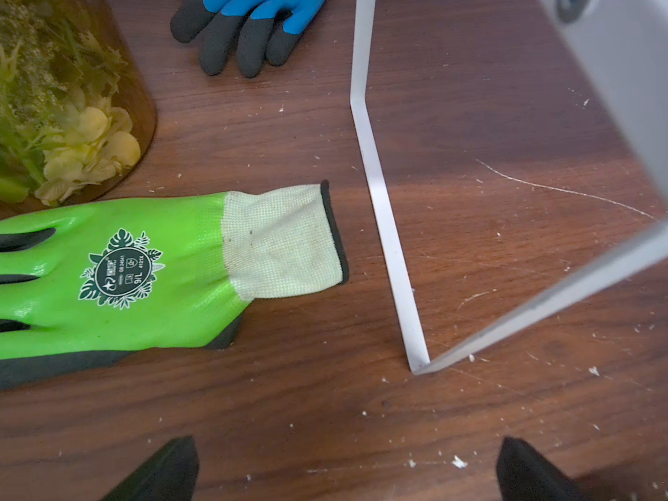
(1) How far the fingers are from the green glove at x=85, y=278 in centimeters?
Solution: About 16.5 centimetres.
